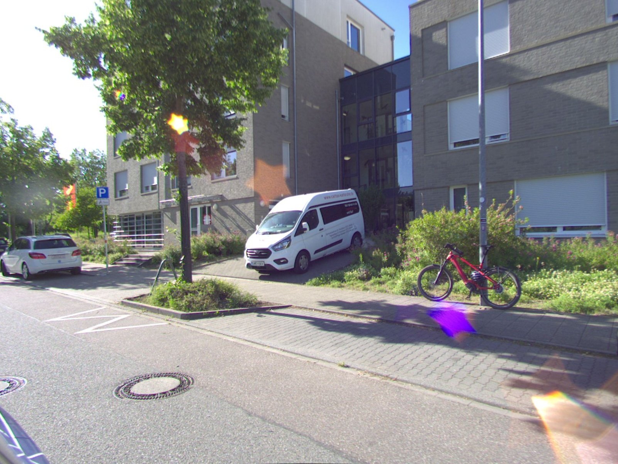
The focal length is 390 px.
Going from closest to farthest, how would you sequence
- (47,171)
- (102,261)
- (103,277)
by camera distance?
(103,277), (47,171), (102,261)

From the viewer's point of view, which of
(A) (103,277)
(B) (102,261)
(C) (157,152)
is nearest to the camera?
(C) (157,152)

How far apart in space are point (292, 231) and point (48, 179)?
12.9m

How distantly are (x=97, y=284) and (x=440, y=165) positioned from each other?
484 inches

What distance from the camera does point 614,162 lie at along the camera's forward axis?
10903 millimetres

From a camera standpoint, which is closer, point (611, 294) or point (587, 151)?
point (611, 294)

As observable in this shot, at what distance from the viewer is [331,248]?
1310 centimetres

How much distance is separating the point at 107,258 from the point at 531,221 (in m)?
18.6

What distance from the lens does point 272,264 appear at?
11286mm

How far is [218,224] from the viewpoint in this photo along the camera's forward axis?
19.6 m

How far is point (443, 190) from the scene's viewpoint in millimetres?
14148

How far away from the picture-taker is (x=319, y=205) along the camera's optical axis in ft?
42.2

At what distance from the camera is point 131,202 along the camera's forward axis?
2571cm

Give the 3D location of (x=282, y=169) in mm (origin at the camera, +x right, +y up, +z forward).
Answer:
(-1317, 3081, 19566)

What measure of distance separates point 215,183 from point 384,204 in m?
8.52

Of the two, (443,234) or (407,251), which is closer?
(443,234)

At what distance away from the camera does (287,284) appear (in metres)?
10.4

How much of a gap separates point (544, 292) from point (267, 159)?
13.5 meters

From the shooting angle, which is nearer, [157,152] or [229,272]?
[157,152]

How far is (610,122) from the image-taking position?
11047 millimetres

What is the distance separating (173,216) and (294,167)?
792 cm

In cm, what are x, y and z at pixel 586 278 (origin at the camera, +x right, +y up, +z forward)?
(599, -99, 834)

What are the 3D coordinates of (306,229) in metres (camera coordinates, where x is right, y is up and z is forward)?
(-0.07, 0.08, 11.69)
